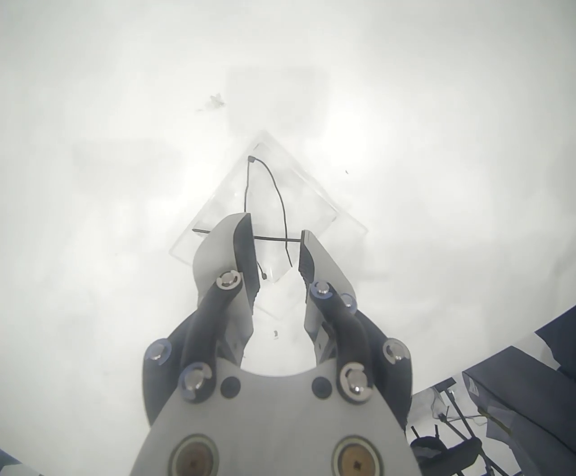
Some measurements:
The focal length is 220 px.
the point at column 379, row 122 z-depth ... 0.165 m.
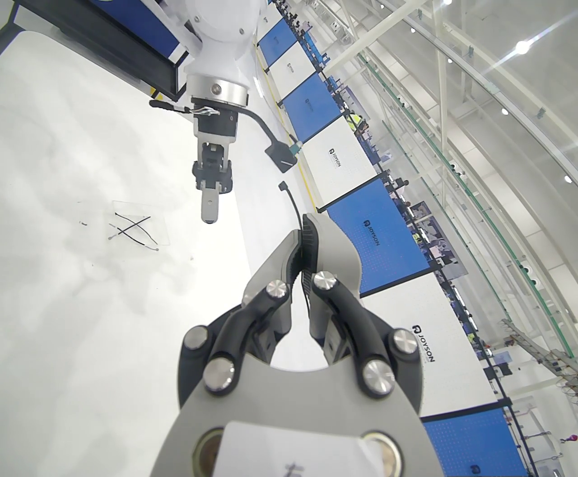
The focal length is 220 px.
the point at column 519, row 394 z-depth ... 3.552 m.
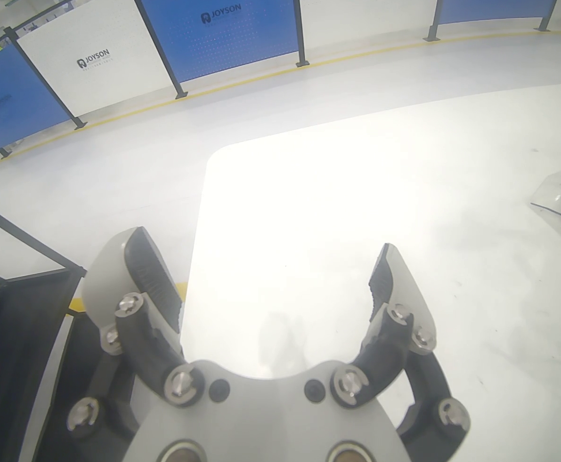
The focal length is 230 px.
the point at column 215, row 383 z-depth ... 0.060 m.
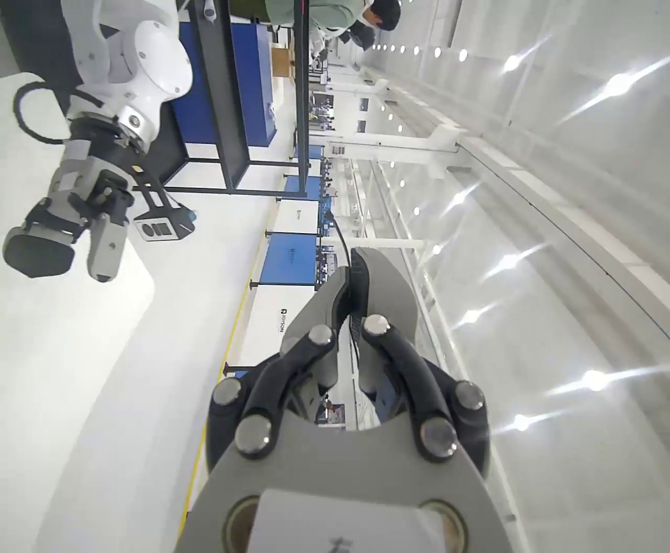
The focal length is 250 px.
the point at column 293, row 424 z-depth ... 0.062 m.
